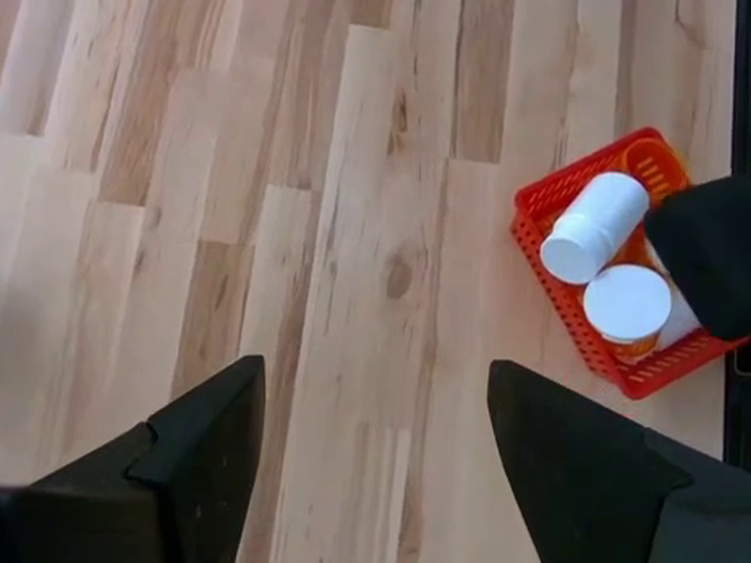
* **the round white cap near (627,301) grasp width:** 4.9 cm
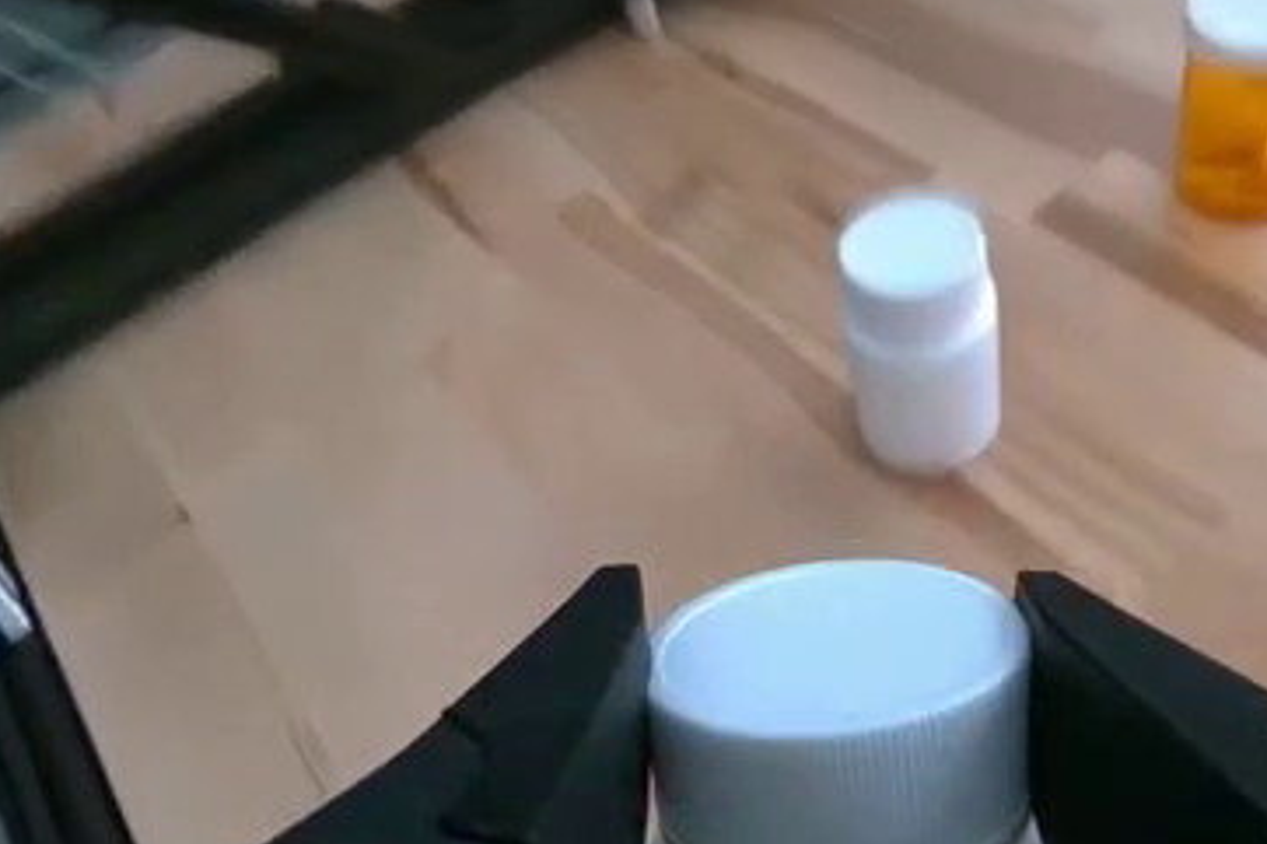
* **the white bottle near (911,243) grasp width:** 3.7 cm
